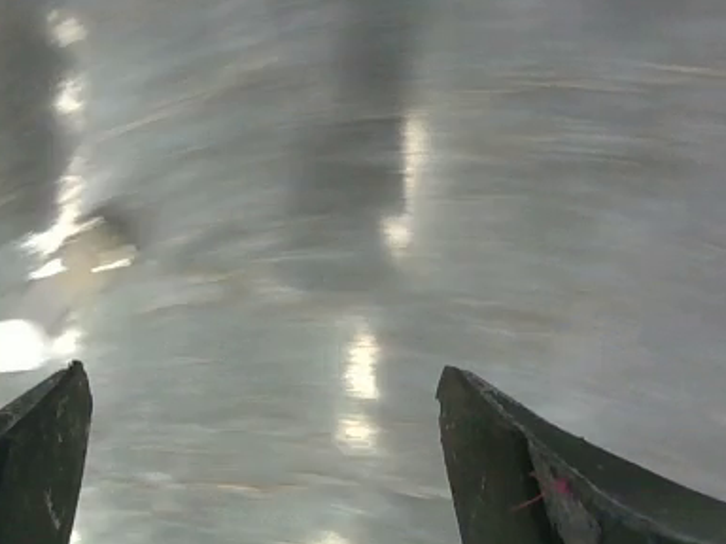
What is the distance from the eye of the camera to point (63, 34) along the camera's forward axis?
0.734 feet

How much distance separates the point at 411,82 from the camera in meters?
0.24

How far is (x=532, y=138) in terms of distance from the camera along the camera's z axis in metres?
0.25

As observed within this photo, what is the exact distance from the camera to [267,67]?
0.23 metres

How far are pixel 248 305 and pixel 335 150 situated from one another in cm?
6.2

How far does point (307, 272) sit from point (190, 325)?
4.7 cm

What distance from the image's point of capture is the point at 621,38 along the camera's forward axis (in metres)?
0.24

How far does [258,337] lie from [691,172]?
0.15m

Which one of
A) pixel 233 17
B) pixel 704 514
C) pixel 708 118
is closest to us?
pixel 704 514

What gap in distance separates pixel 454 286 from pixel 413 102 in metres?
0.07

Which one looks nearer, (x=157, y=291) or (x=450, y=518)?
(x=157, y=291)

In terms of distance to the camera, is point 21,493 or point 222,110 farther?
point 222,110

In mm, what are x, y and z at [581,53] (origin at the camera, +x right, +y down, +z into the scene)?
(67, -68, 240)

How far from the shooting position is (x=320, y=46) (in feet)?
0.76

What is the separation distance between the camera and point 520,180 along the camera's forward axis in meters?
0.25

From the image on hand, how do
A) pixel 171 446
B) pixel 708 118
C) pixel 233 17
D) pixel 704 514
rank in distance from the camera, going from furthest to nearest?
pixel 171 446 → pixel 708 118 → pixel 233 17 → pixel 704 514

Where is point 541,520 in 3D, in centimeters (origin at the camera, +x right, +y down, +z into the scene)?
(2.3, 3.2, 9.8)

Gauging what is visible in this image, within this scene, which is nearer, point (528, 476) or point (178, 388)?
point (528, 476)

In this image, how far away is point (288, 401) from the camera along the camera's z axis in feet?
0.90

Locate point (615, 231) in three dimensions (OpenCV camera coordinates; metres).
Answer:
(0.084, -0.014, 0.261)

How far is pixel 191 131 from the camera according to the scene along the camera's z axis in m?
0.24

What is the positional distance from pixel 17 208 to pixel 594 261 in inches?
7.81

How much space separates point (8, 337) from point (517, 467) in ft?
0.69
